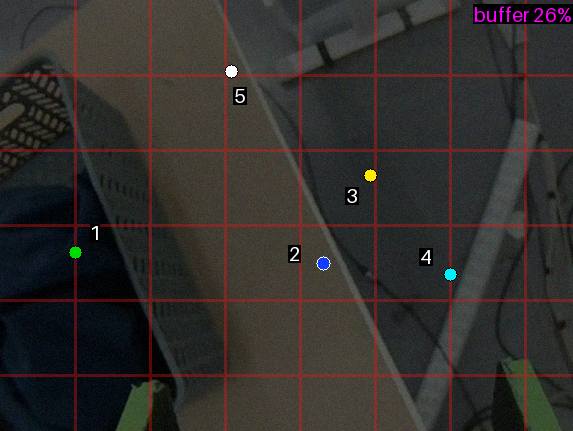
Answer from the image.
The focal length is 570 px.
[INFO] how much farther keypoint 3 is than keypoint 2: 89.9 cm.
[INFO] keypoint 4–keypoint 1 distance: 109.8 cm.
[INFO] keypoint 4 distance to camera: 130.0 cm.
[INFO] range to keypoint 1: 33.8 cm.
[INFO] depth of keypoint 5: 51.5 cm.
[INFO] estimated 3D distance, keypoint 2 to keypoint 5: 19.6 cm.
